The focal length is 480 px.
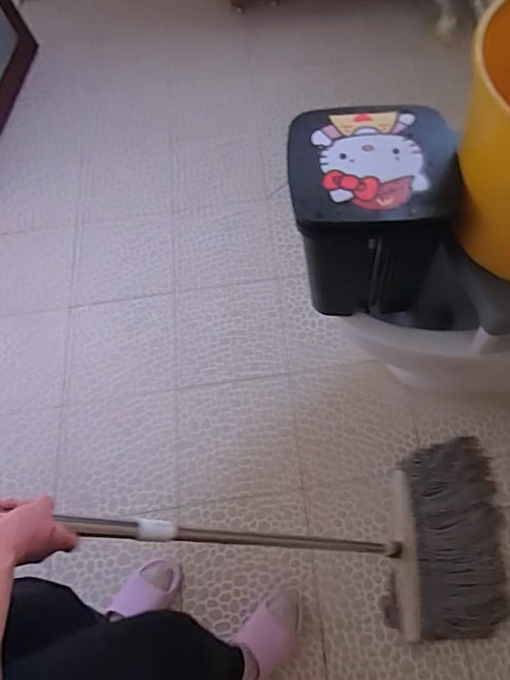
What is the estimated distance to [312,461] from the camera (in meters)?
1.22

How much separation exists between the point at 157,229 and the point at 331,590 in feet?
3.81

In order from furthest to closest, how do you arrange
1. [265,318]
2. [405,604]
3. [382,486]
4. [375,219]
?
[265,318]
[382,486]
[405,604]
[375,219]

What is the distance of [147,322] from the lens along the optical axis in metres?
1.47

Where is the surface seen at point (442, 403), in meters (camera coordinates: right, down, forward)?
(0.505, 0.169, 1.211)

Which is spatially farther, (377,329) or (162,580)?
(162,580)

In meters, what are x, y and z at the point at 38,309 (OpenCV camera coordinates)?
(-0.621, -0.087, 1.575)

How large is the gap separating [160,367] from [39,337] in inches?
15.53

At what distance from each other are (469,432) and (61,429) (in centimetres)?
107.0

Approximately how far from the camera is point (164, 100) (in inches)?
76.69

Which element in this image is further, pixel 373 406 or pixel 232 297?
pixel 232 297

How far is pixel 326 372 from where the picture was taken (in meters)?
1.31

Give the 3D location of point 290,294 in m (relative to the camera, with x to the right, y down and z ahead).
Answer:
(0.122, -0.131, 1.433)

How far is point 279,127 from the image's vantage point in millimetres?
1722

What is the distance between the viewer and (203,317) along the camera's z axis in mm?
1447

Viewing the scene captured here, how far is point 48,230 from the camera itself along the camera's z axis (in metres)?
1.69

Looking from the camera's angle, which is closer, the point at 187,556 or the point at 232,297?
the point at 187,556

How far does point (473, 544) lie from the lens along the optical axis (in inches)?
40.64

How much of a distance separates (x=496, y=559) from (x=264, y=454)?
599mm

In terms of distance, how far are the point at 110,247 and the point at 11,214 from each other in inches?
14.63

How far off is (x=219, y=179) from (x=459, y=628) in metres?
1.45

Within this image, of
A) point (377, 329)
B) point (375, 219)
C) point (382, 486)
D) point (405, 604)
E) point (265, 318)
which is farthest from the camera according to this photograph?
point (265, 318)

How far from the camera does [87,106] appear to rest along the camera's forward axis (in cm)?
193.3
